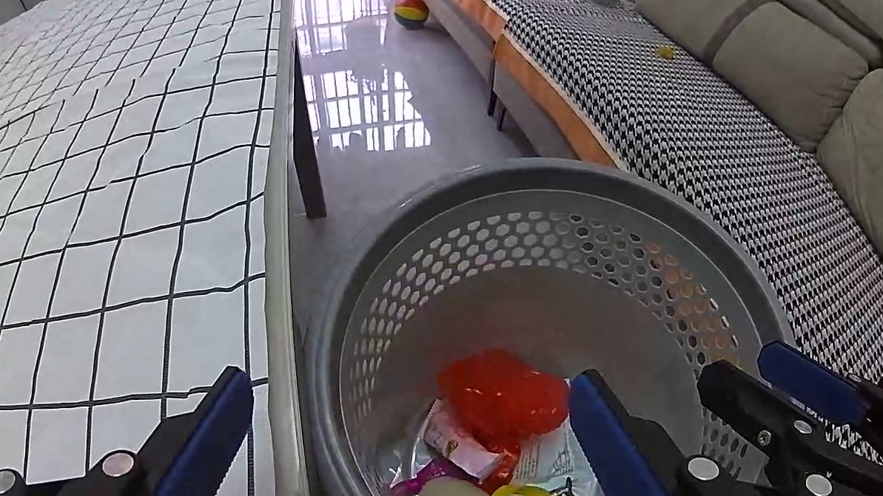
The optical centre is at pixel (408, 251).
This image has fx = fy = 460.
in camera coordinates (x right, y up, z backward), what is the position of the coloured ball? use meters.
(0.000, 1.137, -1.945)
